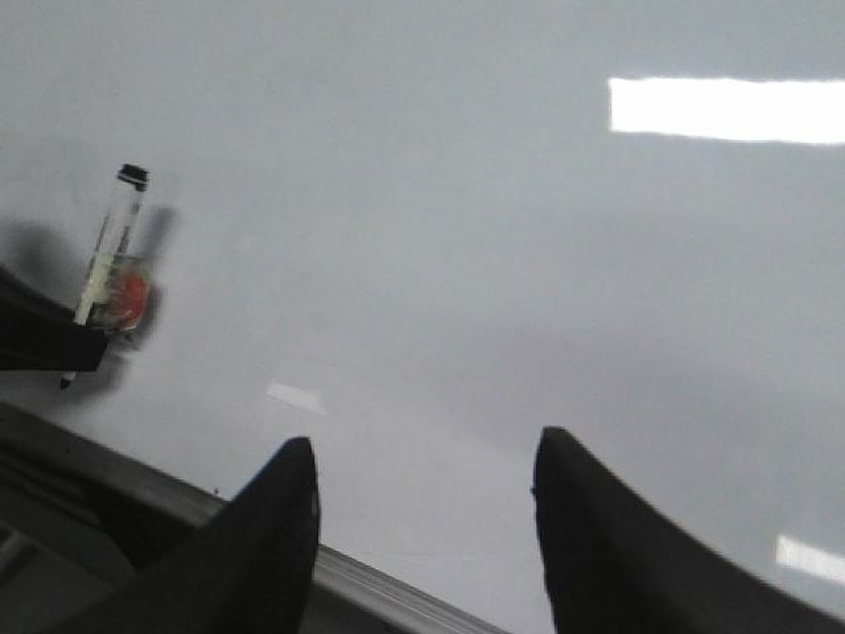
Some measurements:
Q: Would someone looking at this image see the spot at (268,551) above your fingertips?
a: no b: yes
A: a
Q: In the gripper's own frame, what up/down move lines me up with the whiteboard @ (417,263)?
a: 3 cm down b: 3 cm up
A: a
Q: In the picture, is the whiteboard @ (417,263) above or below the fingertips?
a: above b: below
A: a
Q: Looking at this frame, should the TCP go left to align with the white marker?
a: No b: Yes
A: b
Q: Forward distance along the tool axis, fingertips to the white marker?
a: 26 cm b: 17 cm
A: a
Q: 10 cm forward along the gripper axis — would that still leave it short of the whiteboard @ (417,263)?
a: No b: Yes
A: b
